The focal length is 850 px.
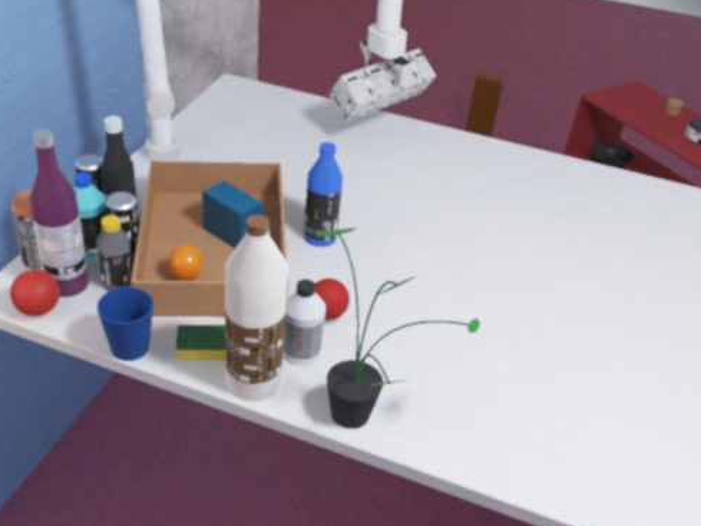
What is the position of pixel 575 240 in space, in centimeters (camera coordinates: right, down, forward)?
(44.1, -4.4, 172.0)

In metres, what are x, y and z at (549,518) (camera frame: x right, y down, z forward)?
(0.276, 0.354, 1.190)

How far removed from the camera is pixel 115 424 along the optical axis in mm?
2429

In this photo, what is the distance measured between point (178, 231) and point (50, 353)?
0.80m

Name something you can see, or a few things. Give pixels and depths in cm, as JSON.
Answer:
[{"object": "box", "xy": [380, 86], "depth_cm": 184.7}, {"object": "bottle", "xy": [323, 198], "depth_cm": 155.9}]

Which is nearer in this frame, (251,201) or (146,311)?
(146,311)

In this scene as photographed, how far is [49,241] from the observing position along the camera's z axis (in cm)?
137.2

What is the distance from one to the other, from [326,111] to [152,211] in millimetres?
571

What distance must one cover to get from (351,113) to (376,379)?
755 mm

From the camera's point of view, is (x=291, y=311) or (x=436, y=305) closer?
(x=291, y=311)

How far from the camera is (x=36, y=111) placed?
6.132ft

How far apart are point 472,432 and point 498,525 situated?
3.657 feet

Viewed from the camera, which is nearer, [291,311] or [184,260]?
[291,311]

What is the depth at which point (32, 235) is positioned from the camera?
1444 millimetres

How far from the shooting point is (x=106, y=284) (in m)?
1.46

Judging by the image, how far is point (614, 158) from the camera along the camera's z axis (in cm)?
244.5

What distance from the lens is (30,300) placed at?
1.36 m

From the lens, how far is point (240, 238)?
156.8cm
